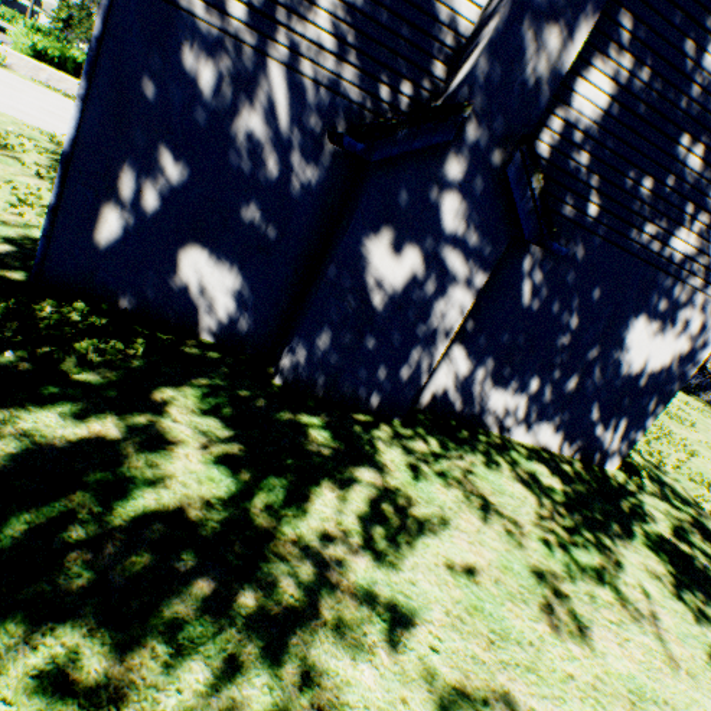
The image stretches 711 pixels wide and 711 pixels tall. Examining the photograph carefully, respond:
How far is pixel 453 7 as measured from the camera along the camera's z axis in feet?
16.5

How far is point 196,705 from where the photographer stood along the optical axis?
261 centimetres

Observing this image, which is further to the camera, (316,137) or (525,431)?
(525,431)

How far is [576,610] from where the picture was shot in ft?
16.5

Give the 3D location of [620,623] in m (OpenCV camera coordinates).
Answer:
(2.72, 2.74, 5.21)

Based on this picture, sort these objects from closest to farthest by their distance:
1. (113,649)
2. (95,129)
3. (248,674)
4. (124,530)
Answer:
1. (113,649)
2. (248,674)
3. (124,530)
4. (95,129)

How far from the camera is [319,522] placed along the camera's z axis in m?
4.28

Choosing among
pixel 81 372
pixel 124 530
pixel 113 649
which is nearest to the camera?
pixel 113 649

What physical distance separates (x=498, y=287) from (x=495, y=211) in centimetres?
150

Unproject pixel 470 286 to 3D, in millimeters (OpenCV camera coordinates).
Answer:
(1490, -927, 6103)

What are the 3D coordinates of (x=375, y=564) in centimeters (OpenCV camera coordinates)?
(16, 180, 418)

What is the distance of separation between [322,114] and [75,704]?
5.50 meters

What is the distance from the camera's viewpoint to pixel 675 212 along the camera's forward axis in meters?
7.01

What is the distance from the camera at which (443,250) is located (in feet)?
18.9

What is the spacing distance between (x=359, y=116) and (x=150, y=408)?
4062mm

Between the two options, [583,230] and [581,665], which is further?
[583,230]

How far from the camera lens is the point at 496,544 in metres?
5.36

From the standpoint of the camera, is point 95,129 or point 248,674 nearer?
point 248,674

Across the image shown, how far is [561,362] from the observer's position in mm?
7880

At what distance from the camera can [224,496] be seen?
3.97m

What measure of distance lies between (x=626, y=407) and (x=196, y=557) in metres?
8.04

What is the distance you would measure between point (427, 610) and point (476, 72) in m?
5.26

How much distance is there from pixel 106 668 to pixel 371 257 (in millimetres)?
4475
